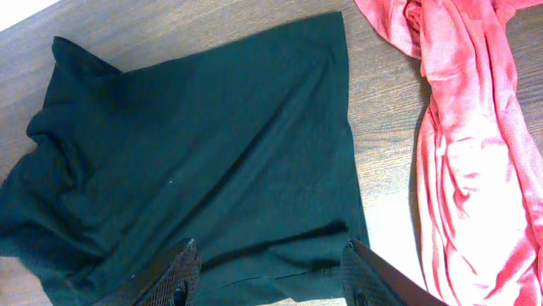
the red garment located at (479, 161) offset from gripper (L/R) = right 247 millimetres
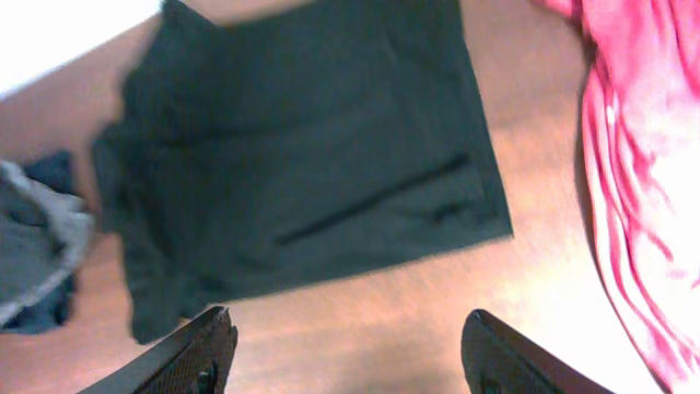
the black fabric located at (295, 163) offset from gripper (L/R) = left 72 millimetres
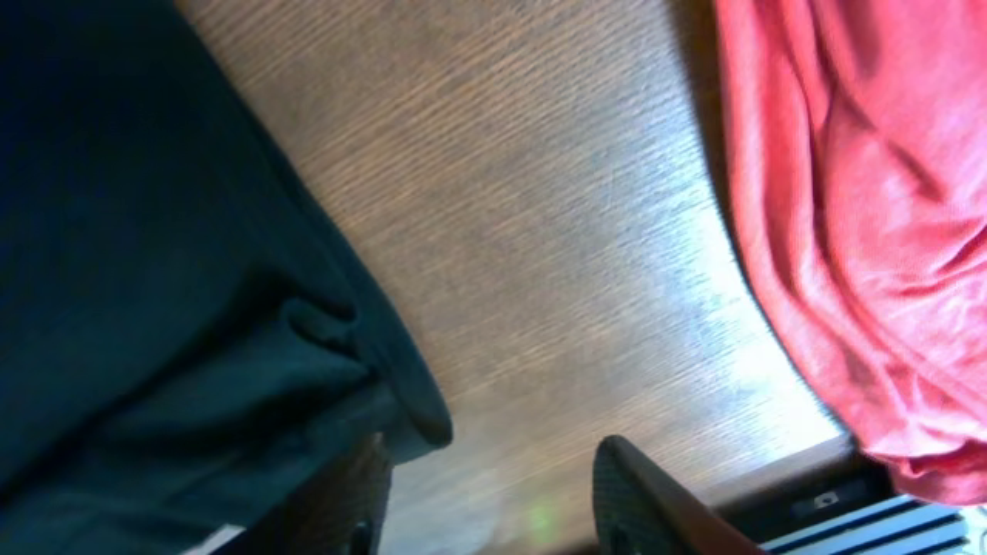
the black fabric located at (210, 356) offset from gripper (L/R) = left 110 millimetres
